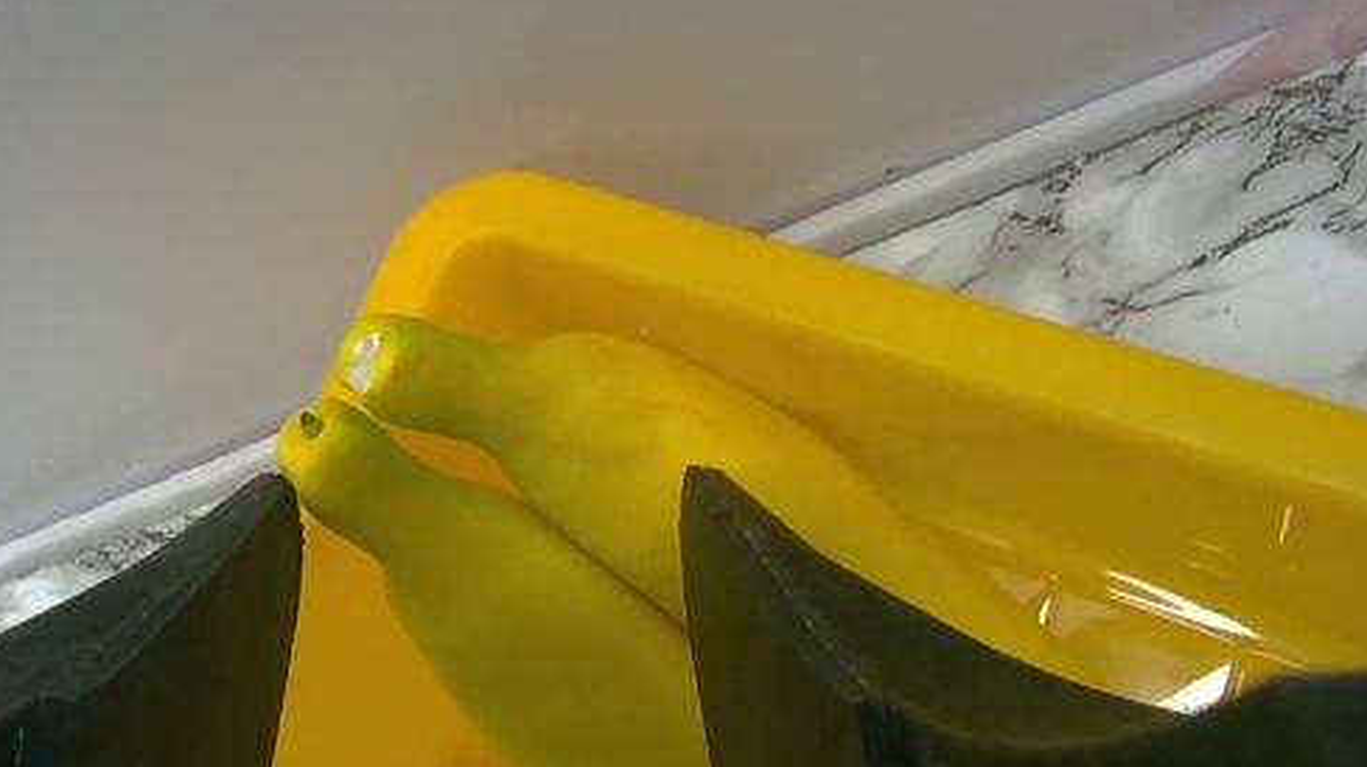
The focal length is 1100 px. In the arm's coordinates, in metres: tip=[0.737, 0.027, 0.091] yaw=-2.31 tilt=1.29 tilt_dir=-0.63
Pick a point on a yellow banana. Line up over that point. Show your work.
Yellow banana: pixel (553, 653)
Going straight down, the gripper lands at: (487, 499)
Error right in the image: about 0.005 m
Error up in the image: about -0.019 m
Image right, in the arm's axes = (cos(yaw), sin(yaw)) = (cos(-2.31), sin(-2.31)) = (-0.674, -0.739)
Image up, in the arm's axes = (-sin(yaw), cos(yaw)) = (0.739, -0.674)
Move = error right * image right + error up * image up = 0.005 * (-0.674, -0.739) + (-0.019) * (0.739, -0.674) = (-0.017, 0.009) m
New position = tip + move = (0.737, 0.027) + (-0.017, 0.009) = (0.720, 0.036) m
Distance to move = sqrt((-0.017)^2 + 0.009^2) = 0.019 m
Lined up before the move (within 0.02 m)? 0.019 < 0.02, so yes
